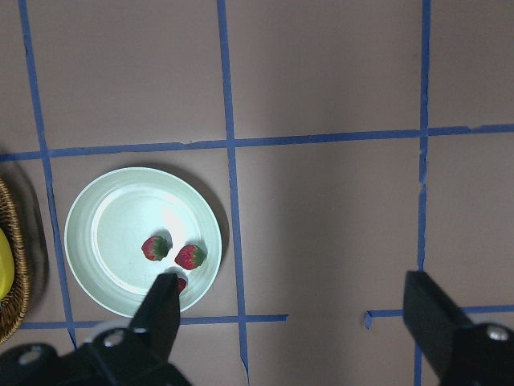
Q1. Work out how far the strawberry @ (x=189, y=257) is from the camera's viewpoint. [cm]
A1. 46.3

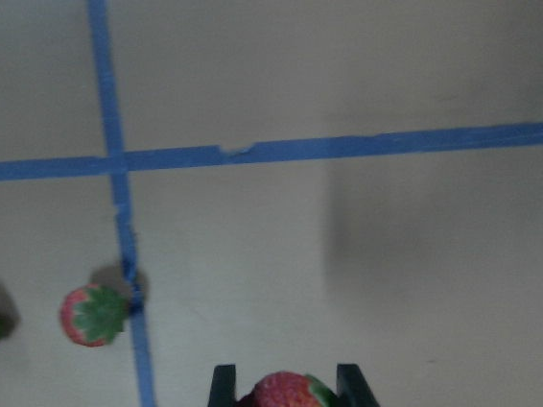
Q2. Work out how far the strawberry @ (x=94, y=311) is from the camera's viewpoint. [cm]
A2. 21.1

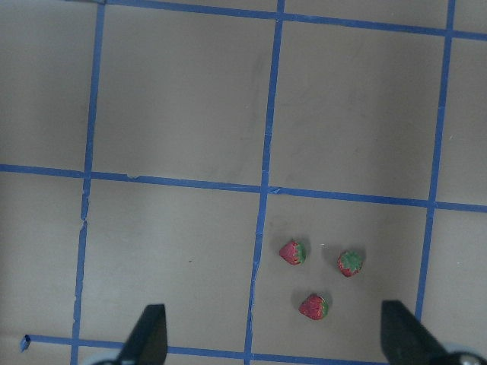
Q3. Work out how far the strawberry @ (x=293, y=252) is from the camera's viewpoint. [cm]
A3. 46.6

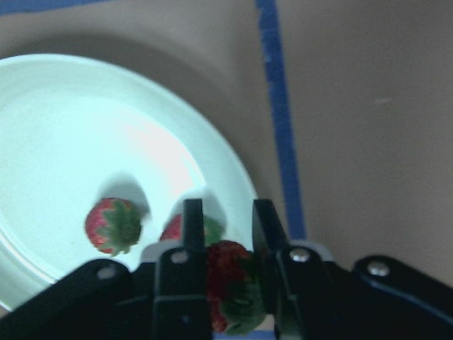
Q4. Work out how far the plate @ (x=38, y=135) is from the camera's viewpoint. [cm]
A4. 23.7

